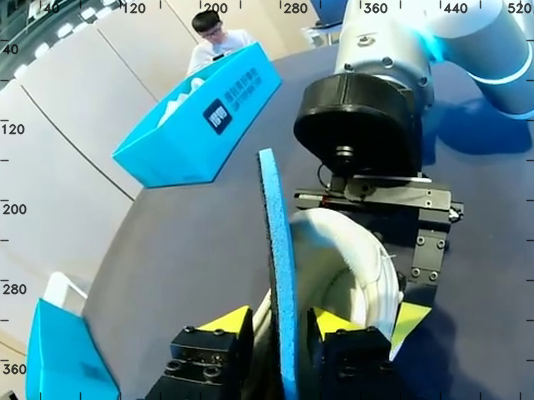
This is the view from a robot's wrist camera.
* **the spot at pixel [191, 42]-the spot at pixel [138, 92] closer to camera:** the spot at pixel [138, 92]
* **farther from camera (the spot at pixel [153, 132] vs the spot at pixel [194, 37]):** the spot at pixel [194, 37]
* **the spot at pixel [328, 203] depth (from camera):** 0.6ft
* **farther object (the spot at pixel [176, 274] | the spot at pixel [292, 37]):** the spot at pixel [292, 37]
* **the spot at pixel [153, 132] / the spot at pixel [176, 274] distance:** 0.7ft
